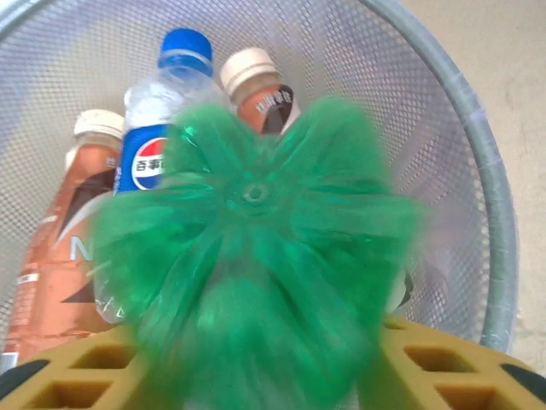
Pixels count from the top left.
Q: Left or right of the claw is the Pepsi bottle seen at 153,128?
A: left
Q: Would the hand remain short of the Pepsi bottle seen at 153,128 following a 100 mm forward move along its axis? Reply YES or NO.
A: NO
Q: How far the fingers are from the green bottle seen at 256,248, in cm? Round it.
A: ~3 cm
